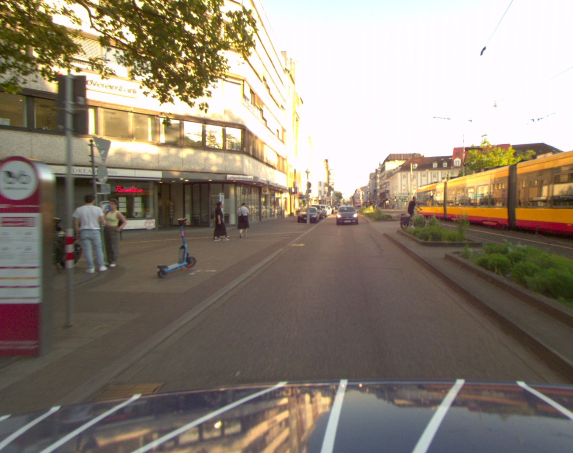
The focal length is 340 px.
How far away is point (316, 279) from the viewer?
25.7 feet

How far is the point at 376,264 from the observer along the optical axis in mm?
9273

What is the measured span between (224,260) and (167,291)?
355 centimetres

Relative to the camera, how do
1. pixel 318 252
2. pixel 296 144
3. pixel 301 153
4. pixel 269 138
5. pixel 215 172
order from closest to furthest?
pixel 318 252
pixel 215 172
pixel 269 138
pixel 296 144
pixel 301 153

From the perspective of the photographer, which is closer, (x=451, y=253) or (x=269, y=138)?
(x=451, y=253)

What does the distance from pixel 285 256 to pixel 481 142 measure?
40.7m

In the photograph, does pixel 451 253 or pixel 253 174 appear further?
pixel 253 174

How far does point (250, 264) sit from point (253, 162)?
16.9 meters

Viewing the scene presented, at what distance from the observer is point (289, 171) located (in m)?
41.2

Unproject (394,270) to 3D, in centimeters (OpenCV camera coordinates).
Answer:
(270, 108, 821)

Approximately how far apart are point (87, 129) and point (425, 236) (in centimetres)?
1996

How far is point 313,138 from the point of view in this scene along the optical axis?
250 feet

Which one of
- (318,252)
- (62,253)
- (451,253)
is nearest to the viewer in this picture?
(62,253)

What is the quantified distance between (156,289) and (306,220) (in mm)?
22647

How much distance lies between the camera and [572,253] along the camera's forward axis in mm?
9076

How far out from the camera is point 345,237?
16922 mm

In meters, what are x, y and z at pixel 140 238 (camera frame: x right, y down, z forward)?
(-6.98, 0.53, 18.58)

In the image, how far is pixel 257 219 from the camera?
30733 mm

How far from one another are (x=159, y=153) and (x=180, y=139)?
627cm

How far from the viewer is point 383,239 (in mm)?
15557

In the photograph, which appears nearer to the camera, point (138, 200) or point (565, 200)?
point (565, 200)

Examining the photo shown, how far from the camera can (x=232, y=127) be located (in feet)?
76.0

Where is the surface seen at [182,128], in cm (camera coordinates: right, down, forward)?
(-595, -584, 2147)
